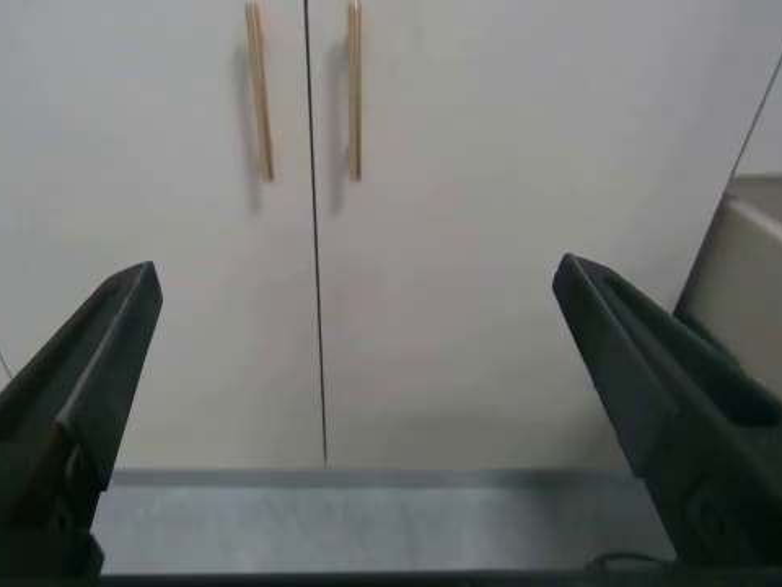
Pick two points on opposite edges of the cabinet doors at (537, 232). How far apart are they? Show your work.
True size: about 40.8 cm
Edges: (319, 230), (704, 235)
Size in pixels = sqrt((704 - 319)^2 + (235 - 230)^2) = 385 px
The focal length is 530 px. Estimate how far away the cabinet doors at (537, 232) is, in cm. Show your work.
Depth = focal length * true size / size in pixels = 530 * 40.8 / 385 = 56.2 cm
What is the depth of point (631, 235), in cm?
55.9
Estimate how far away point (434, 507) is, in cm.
83.7
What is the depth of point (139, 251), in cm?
57.9
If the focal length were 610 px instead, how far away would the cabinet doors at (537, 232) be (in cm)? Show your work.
Depth = focal length * true size / size in pixels = 610 * 40.8 / 385 = 64.6 cm
